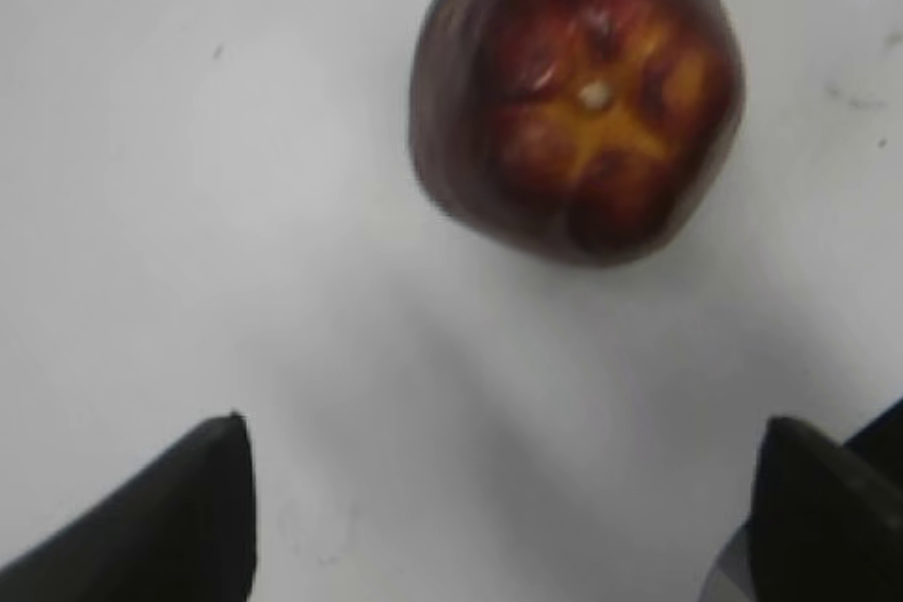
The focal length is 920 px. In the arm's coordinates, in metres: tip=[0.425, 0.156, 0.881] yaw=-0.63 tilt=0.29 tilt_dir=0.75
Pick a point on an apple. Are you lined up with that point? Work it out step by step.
Apple: at (580, 78)
Spot straight below the gripper: (472, 336)
Gap right in the picture ≈ 0.015 m
Gap up in the picture ≈ 0.058 m
Picture right, in the arm's axes = (cos(yaw), sin(yaw)) = (cos(-0.63), sin(-0.63)) = (0.808, -0.589)
Picture up, in the arm's axes = (-sin(yaw), cos(yaw)) = (0.589, 0.808)
Move = gap right * picture right + gap up * picture up = 0.015 * (0.808, -0.589) + 0.058 * (0.589, 0.808) = (0.046, 0.038) m
New position = tip + move = (0.425, 0.156) + (0.046, 0.038) = (0.471, 0.194) m
Length of the move = sqrt(0.046^2 + 0.038^2) = 0.060 m
Lined up (within 0.02 m)? 0.060 >= 0.02, so no
